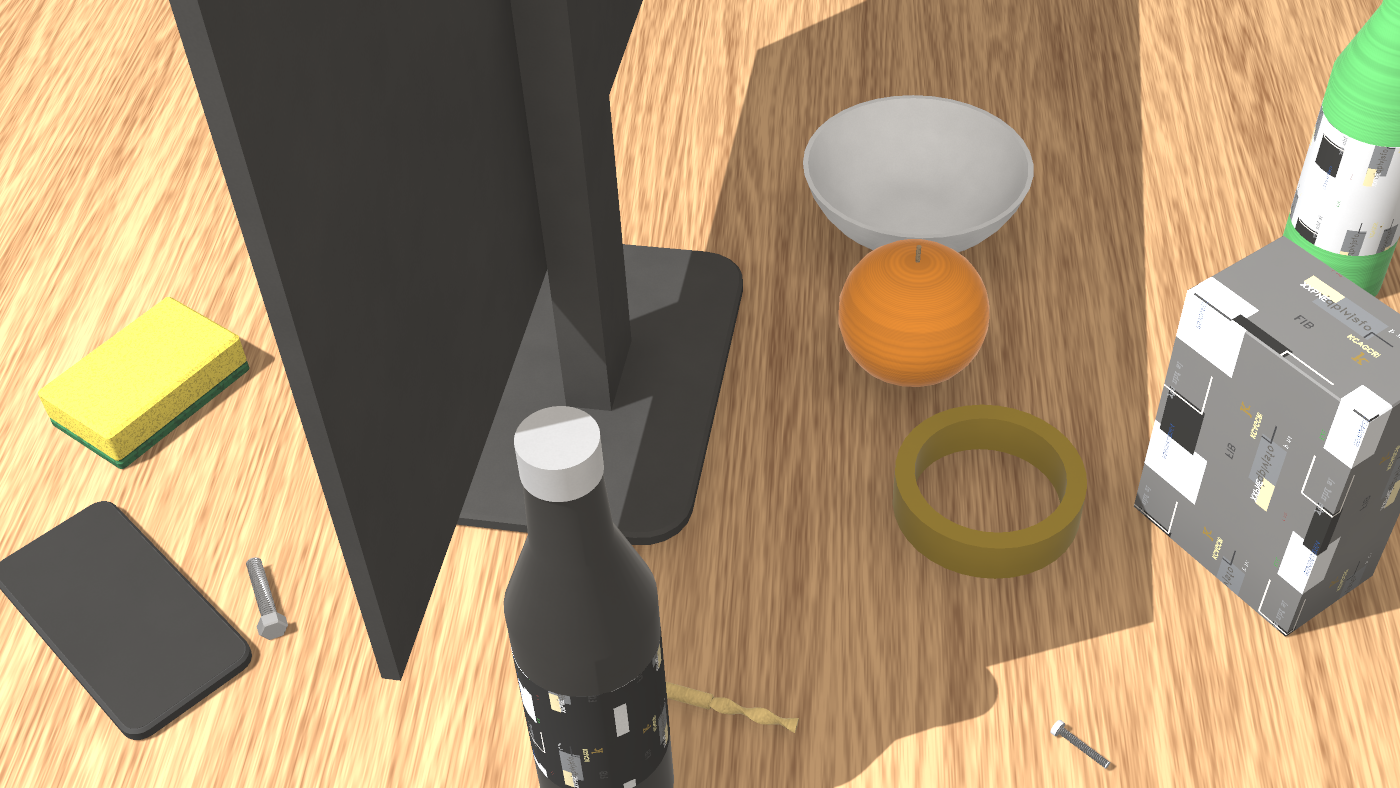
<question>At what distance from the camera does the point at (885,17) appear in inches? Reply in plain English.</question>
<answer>The camera's distance to the point at (885,17) comes out to 44.9 in.</answer>
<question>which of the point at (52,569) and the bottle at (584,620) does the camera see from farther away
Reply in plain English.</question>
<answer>For the point at (52,569) versus the bottle at (584,620), the deeper object is the point at (52,569).</answer>
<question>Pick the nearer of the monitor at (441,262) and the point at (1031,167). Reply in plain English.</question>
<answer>When the monitor at (441,262) and the point at (1031,167) are compared by distance to the camera, the closer is the monitor at (441,262).</answer>
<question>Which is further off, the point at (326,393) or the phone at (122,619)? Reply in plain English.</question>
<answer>In this photo, of the point at (326,393) and the phone at (122,619), the more distant one is the phone at (122,619).</answer>
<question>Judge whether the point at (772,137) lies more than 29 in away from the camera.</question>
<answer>Yes</answer>
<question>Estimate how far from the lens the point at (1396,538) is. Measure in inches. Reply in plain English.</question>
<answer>The point at (1396,538) appears at a camera distance of 31.7 in.</answer>
